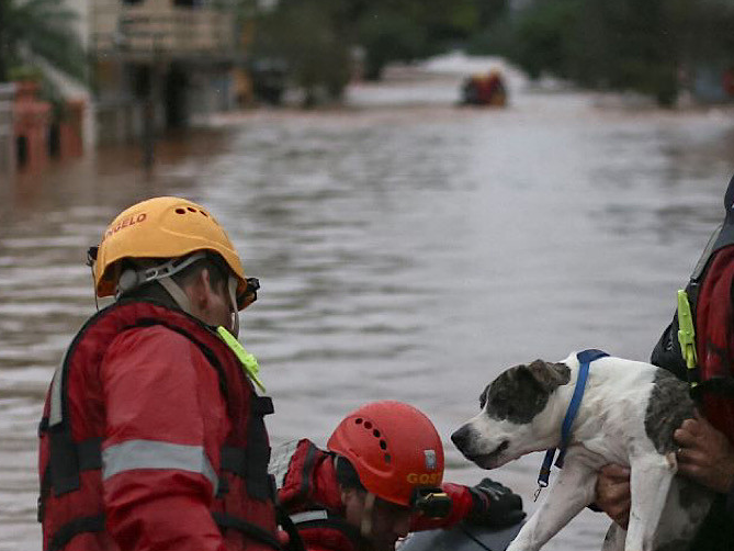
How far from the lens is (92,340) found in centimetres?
413

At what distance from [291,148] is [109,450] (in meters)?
49.4

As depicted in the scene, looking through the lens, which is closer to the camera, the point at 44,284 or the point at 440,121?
the point at 44,284

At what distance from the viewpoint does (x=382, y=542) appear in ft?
16.6

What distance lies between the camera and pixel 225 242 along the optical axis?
14.0 feet

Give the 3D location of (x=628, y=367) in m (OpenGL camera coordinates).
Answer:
(0.46, -0.16, -4.68)

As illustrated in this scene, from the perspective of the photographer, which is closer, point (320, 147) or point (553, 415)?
point (553, 415)

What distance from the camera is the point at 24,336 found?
17382mm

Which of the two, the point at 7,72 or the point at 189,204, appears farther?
the point at 7,72

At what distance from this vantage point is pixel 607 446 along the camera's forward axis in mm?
4634

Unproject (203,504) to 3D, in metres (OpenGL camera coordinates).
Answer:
(-0.25, -0.34, -3.97)

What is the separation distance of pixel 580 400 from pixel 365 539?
610 millimetres

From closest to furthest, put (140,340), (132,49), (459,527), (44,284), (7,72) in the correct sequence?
1. (140,340)
2. (459,527)
3. (44,284)
4. (7,72)
5. (132,49)

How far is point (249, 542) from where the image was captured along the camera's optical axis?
13.9 feet

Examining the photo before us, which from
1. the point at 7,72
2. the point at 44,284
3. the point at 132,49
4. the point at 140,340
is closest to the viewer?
the point at 140,340

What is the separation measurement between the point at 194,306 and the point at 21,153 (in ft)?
147

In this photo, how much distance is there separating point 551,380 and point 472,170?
38.0 m

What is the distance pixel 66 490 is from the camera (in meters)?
4.09

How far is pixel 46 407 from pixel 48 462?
6.6 inches

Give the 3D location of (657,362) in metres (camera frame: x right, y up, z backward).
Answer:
(0.54, -0.16, -4.88)

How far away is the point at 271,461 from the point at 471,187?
32.2 metres

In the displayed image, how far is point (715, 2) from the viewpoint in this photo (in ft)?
229

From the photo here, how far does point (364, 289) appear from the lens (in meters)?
20.8
